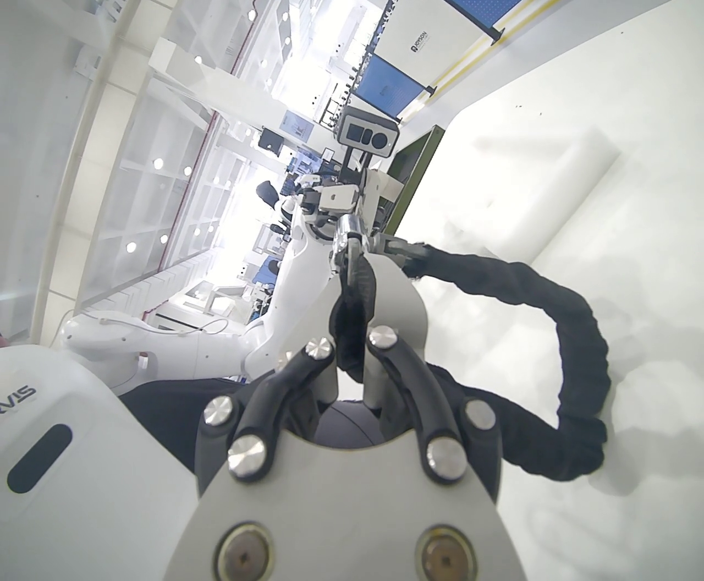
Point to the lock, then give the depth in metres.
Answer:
(346, 226), 0.137 metres

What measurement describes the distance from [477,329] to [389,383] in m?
0.305

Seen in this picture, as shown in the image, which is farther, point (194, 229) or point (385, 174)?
point (194, 229)

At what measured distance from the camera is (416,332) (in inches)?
3.84

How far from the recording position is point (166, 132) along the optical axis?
4806 mm

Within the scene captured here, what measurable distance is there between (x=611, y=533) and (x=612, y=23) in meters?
2.269

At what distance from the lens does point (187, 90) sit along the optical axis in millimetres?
4260

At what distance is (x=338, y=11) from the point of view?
17.565ft

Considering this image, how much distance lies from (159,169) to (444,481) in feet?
21.626

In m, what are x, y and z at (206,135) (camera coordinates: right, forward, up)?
(-3.215, 5.629, 3.175)

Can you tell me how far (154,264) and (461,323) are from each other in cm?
723.9

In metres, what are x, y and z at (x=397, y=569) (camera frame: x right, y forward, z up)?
(0.008, 0.043, -0.051)

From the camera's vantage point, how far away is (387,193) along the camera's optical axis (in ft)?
3.013

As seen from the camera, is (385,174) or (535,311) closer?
(535,311)

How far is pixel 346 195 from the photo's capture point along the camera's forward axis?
0.218m

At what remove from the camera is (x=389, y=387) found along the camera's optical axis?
8.3 cm

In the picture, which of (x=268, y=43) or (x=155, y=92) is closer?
(x=155, y=92)

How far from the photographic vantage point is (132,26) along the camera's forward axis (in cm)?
343.2

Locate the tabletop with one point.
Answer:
(604, 192)
